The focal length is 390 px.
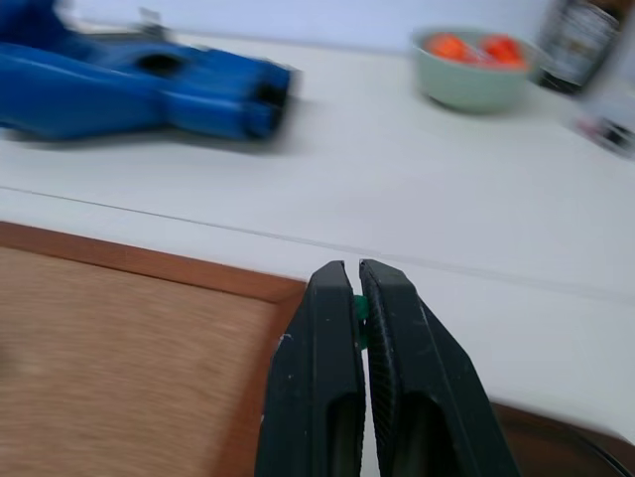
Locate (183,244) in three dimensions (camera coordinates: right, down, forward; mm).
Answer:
(-87, 3, 261)

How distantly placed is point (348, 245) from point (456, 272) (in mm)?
75

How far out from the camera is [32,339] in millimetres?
194

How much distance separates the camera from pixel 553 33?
1.537ft

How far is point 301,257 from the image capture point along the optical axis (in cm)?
25.9

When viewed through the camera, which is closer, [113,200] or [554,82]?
[113,200]

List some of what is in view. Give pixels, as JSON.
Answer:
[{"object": "tiny green pushpin", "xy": [360, 309]}]

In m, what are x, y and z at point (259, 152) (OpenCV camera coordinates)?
(-0.050, -0.082, 0.363)

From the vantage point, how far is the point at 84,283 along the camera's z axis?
0.727 feet

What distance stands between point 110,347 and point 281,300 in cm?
9.0

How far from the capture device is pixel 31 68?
0.302 metres

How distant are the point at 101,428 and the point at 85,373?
0.031m

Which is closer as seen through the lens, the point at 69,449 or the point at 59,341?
the point at 69,449

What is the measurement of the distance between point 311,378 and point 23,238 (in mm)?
262

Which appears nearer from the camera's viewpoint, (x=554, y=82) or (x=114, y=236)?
(x=114, y=236)

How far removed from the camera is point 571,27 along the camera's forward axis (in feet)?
1.477

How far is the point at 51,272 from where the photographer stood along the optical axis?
226mm

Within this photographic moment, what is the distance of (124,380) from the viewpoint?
0.595ft
